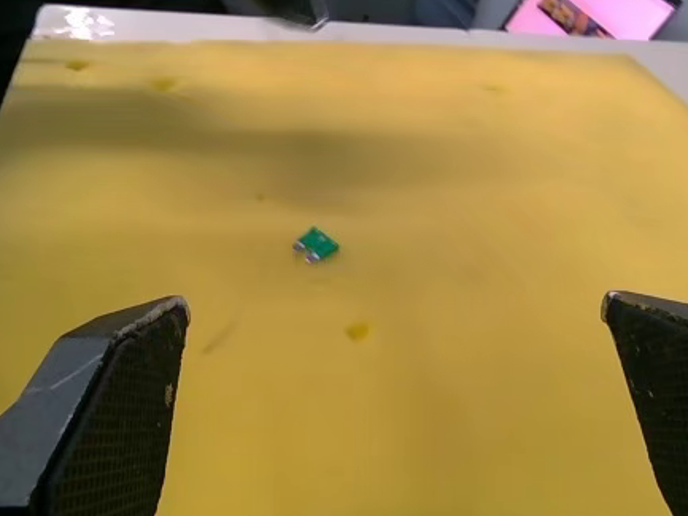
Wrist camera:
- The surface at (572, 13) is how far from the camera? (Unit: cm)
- It's roughly 116.3 cm from the lens.
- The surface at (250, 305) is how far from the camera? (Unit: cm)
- It's roughly 28.4 cm from the lens.
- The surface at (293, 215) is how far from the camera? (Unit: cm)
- It's roughly 34.0 cm from the lens.
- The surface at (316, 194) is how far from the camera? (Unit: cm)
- It's roughly 35.8 cm from the lens.
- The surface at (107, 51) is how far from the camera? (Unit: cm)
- It's roughly 45.6 cm from the lens.
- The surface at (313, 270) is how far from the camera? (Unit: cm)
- It's roughly 30.9 cm from the lens.
